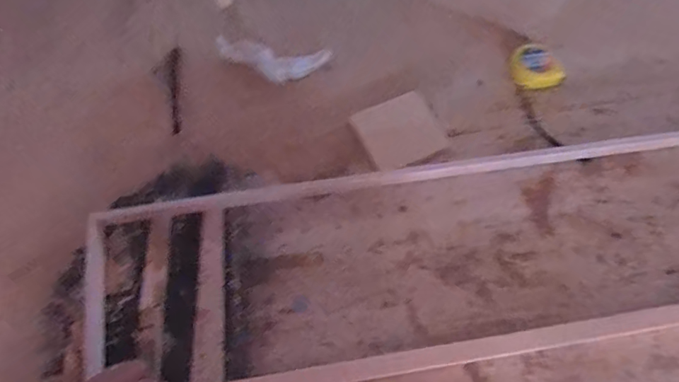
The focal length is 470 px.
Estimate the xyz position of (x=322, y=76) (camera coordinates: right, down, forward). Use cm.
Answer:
(-2.6, -17.0, 69.3)

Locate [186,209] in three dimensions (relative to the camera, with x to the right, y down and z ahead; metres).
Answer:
(-0.201, 0.025, 0.612)

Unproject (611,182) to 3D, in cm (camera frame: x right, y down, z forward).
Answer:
(36.0, -1.2, 61.7)

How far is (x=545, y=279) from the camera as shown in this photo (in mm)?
572

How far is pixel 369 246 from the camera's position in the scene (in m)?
0.595

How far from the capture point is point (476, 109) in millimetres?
677

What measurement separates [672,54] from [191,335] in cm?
75.5

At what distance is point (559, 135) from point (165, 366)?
59.2 cm

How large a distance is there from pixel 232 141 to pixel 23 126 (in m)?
0.402

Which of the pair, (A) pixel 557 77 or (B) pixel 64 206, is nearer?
(A) pixel 557 77

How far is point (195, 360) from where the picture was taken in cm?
54.1

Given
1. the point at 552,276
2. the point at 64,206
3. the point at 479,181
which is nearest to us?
the point at 552,276

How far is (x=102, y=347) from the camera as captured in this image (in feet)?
1.823

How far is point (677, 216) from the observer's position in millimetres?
595

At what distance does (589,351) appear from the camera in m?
0.532

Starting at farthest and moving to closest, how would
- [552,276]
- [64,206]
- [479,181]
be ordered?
1. [64,206]
2. [479,181]
3. [552,276]

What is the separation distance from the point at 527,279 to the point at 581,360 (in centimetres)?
10.4

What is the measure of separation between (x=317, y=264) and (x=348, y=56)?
327mm

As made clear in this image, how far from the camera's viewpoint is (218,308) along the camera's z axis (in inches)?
22.45

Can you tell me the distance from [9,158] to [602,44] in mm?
984

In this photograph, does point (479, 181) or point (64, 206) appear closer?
point (479, 181)

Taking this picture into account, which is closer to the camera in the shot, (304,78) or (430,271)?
(430,271)

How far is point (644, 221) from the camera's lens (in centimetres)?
59.6
